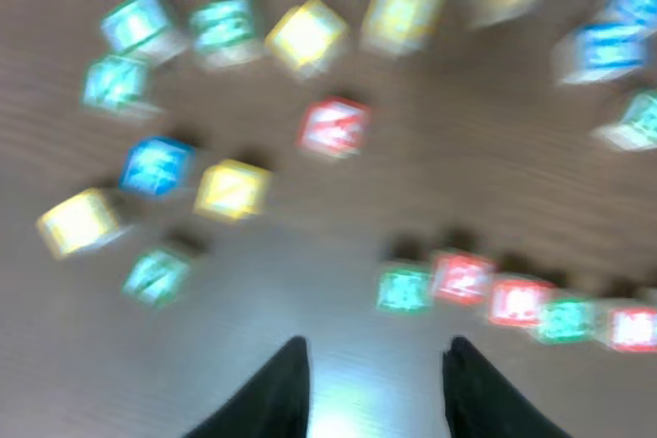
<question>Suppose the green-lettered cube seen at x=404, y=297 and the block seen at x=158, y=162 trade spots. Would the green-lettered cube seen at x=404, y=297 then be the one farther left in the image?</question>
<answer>yes</answer>
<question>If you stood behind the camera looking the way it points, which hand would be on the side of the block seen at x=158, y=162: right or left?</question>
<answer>left</answer>
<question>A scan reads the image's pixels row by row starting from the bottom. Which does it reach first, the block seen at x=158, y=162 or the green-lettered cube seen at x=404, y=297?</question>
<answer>the green-lettered cube</answer>
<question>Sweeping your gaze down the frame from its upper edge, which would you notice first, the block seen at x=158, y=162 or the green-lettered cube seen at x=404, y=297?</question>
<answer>the block</answer>
